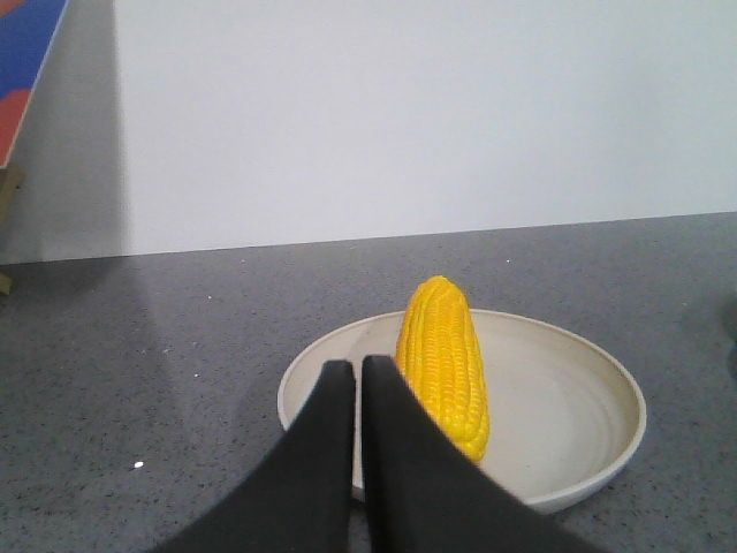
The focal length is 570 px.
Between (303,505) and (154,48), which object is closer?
(303,505)

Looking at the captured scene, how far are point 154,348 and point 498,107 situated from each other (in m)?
0.448

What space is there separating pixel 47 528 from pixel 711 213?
2.535 ft

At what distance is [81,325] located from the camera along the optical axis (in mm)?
508

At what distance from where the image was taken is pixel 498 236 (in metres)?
0.671

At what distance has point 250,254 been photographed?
66.0cm

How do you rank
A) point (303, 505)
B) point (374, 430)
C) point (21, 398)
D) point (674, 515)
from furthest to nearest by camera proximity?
point (21, 398) → point (674, 515) → point (374, 430) → point (303, 505)

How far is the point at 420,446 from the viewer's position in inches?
3.15

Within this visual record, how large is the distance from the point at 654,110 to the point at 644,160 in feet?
0.197

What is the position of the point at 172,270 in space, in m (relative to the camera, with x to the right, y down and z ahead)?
(-0.200, 0.018, 0.625)

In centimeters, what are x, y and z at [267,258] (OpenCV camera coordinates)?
(-9.9, 0.6, 64.6)

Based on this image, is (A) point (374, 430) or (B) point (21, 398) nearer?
(A) point (374, 430)

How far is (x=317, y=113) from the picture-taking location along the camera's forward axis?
64.1 centimetres

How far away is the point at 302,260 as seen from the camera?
0.631 m

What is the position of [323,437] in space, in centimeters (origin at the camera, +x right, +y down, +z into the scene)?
(-0.5, 2.7, 8.4)

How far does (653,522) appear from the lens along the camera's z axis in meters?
0.262

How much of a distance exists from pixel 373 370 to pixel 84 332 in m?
0.455

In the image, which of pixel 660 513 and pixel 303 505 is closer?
pixel 303 505

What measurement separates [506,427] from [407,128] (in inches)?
16.04

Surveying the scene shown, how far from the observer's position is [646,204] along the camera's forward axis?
0.717 meters

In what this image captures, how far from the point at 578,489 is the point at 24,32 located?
0.531 metres

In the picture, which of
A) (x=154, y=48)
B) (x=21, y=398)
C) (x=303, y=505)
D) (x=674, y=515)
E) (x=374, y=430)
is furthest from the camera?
(x=154, y=48)

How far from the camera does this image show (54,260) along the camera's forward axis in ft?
2.250
